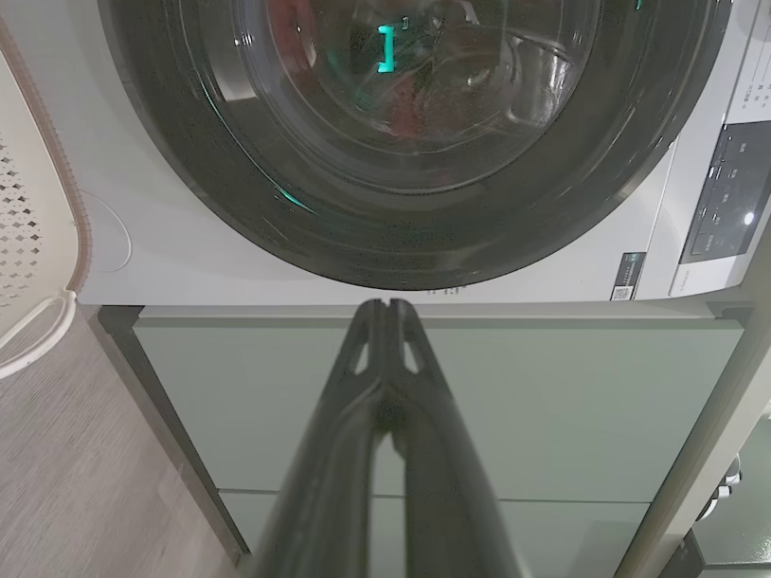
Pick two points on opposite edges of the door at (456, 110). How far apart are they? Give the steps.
Real size ≈ 47.8 cm
Edges: (134, 110), (692, 110)
Apparent size = 692 - 134 = 558 px
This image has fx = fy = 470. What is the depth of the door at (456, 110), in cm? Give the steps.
Depth = focal length * real size / apparent size = 470 * 47.8 / 558 = 40.3 cm
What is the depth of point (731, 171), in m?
0.452
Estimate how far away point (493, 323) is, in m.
0.562
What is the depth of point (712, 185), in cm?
45.9
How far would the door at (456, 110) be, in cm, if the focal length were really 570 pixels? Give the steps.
Depth = focal length * real size / apparent size = 570 * 47.8 / 558 = 48.8 cm
